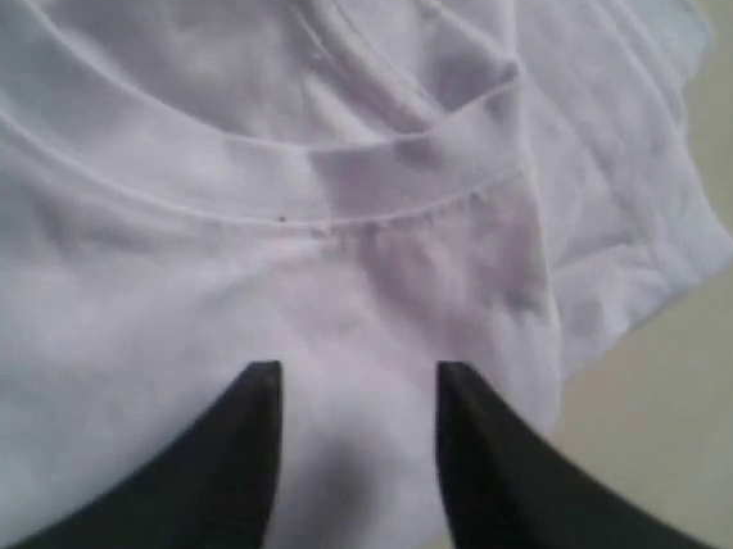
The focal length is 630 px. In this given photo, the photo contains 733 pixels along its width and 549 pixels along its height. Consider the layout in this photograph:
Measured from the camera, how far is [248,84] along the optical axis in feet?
0.468

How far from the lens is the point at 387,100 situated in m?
0.152

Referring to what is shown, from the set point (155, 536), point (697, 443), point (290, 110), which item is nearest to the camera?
point (155, 536)

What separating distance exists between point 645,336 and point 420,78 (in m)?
0.100

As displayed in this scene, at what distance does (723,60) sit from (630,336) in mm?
80

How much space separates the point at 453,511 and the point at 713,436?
12.9 cm

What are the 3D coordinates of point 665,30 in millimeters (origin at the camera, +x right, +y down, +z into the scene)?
(80, -65, 168)

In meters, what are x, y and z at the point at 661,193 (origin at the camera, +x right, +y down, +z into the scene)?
(0.082, -0.023, 0.178)

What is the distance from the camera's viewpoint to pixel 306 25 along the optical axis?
5.65 inches

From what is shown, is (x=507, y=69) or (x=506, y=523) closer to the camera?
(x=506, y=523)

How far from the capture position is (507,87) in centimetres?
16.0

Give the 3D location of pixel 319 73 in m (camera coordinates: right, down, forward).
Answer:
(-0.011, -0.048, 0.147)

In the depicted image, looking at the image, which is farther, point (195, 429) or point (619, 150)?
point (619, 150)

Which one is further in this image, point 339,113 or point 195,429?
point 339,113

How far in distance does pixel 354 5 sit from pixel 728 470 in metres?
0.179

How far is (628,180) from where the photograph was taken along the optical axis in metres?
0.174

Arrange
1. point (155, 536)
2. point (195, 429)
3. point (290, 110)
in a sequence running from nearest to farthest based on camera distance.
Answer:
point (155, 536), point (195, 429), point (290, 110)

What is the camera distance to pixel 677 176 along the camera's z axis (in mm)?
177

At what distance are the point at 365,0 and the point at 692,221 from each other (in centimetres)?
11.1

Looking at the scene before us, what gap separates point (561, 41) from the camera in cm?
16.4

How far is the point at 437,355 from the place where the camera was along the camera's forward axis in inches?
6.21

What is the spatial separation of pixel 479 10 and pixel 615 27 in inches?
1.52

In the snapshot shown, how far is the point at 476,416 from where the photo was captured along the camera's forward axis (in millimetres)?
95
